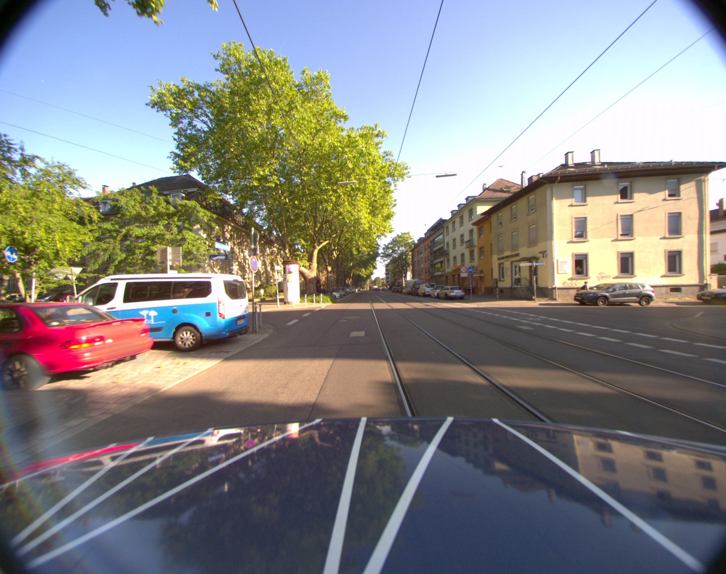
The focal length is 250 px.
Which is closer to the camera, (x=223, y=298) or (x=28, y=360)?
(x=28, y=360)

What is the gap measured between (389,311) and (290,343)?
9.67 metres

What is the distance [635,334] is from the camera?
8.07 metres

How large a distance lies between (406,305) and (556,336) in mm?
13704

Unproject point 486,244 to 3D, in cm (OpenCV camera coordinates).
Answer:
(1586, -582, 3306)

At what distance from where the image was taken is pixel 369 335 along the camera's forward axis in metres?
8.74

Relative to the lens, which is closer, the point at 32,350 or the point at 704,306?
the point at 32,350

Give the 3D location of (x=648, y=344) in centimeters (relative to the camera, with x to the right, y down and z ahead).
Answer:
(762, 147, 684)

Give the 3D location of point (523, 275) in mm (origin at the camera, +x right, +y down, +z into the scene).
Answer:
(15191, -1352, 24362)

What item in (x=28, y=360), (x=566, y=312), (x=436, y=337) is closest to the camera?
(x=28, y=360)

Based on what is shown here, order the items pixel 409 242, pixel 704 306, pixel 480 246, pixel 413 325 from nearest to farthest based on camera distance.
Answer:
pixel 413 325 → pixel 704 306 → pixel 480 246 → pixel 409 242

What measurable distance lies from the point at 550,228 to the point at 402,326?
1823 cm

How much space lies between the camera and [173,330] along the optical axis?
258 inches

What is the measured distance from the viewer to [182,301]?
6608mm

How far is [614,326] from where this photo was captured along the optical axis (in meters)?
9.59

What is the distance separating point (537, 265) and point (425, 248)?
4767 centimetres

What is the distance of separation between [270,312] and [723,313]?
81.9ft

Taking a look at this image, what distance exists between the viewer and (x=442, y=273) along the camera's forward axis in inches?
2052

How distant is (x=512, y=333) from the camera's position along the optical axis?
850cm

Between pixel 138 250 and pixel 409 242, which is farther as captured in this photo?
pixel 409 242

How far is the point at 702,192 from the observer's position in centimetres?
1972

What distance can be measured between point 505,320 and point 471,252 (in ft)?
96.1

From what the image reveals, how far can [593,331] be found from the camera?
8.75 metres
